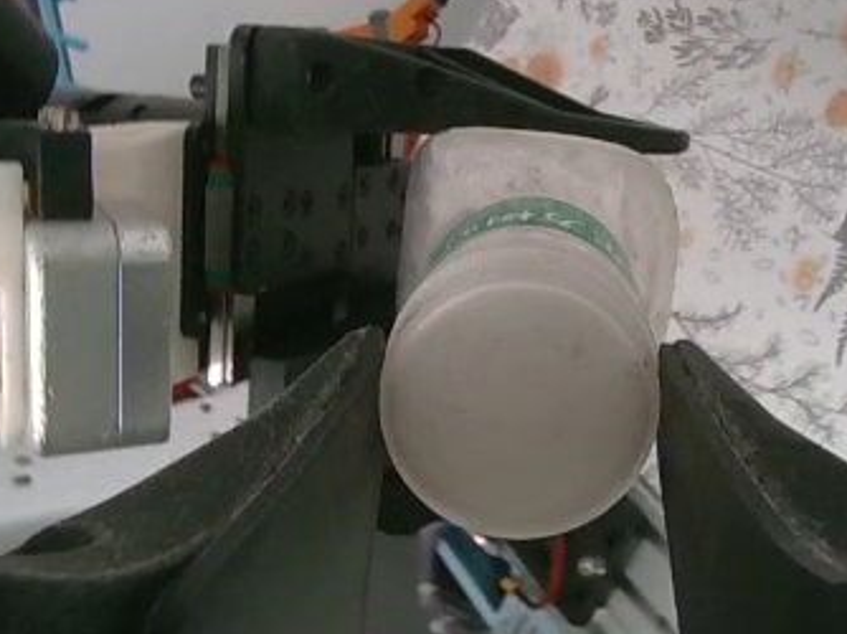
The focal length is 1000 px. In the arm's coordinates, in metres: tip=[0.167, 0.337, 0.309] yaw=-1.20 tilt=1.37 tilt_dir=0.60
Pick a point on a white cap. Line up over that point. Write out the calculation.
White cap: pixel (518, 381)
Where the gripper would land: (520, 355)
Gap right in the picture ~ 0.008 m
Gap up in the picture ~ -0.006 m
Picture right, in the arm's axes = (cos(yaw), sin(yaw)) = (cos(-1.20), sin(-1.20)) = (0.362, -0.932)
Picture up, in the arm's axes = (-sin(yaw), cos(yaw)) = (0.932, 0.362)
Move = gap right * picture right + gap up * picture up = 0.008 * (0.362, -0.932) + (-0.006) * (0.932, 0.362) = (-0.003, -0.010) m
Goal = tip + move = (0.167, 0.337) + (-0.003, -0.010) = (0.164, 0.327) m
Distance to move = sqrt((-0.003)**2 + (-0.010)**2) = 0.010 m
Lined up to begin with (within 0.02 m)? 0.010 < 0.02, so yes
